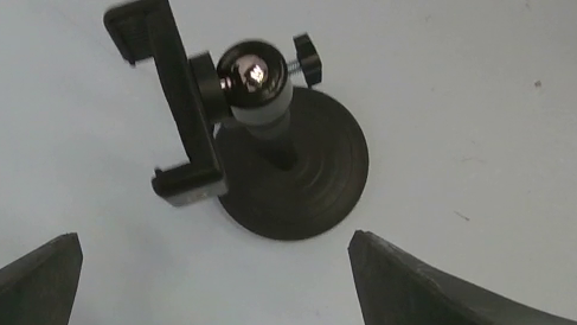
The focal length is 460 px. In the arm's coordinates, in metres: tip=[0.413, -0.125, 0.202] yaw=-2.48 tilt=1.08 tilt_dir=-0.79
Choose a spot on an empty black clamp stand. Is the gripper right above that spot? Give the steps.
Empty black clamp stand: at (250, 125)
Spot straight below the gripper: (282, 252)
Gap right in the image: about 0.005 m (measured in the arm's xy plane; from this camera angle, the point appears left of the landing spot)
Gap up in the image: about 0.048 m
Image right, in the arm's axes = (cos(yaw), sin(yaw)) = (cos(-2.48), sin(-2.48)) = (-0.789, -0.614)
Image up, in the arm's axes = (-sin(yaw), cos(yaw)) = (0.614, -0.789)
Move = gap right * image right + gap up * image up = 0.005 * (-0.789, -0.614) + 0.048 * (0.614, -0.789) = (0.026, -0.041) m
New position = tip + move = (0.413, -0.125) + (0.026, -0.041) = (0.439, -0.166) m
Distance to move = sqrt(0.026^2 + (-0.041)^2) = 0.049 m
Lined up (within 0.02 m)? 0.049 >= 0.02, so no
